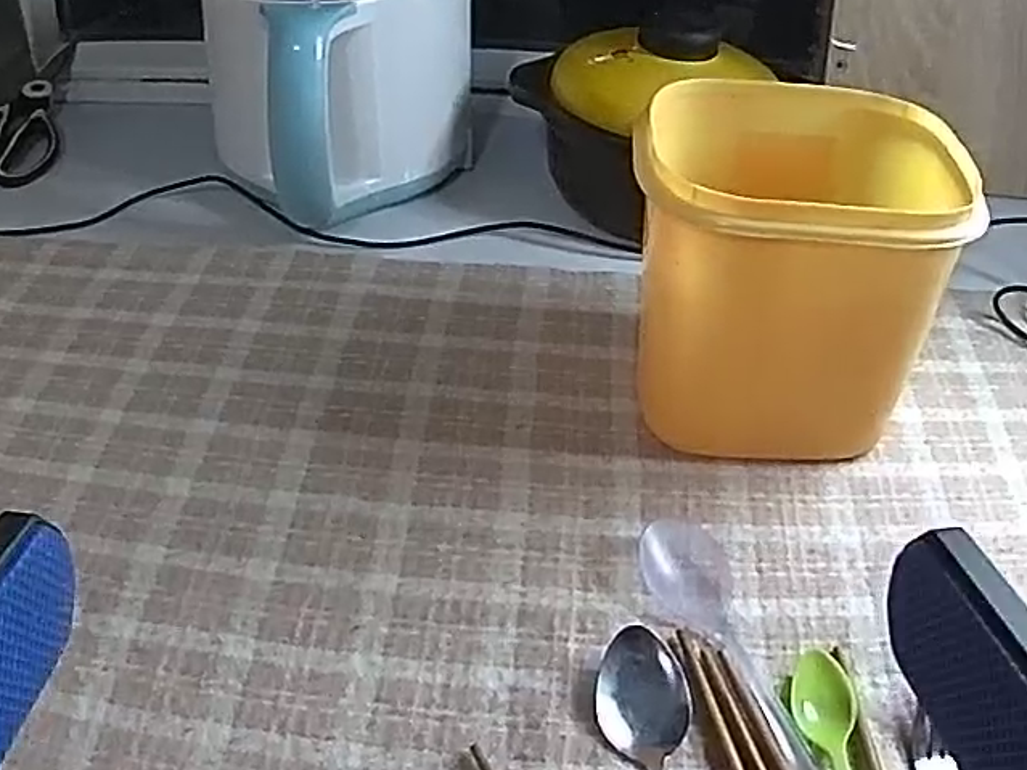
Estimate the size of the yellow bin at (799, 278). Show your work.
Physical span ≈ 17.7 cm
Edges: (810, 82), (810, 462)
Apparent span = 462 - 82 = 380 px
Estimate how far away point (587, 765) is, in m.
0.314
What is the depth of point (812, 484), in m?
0.429
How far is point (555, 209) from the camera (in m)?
0.621
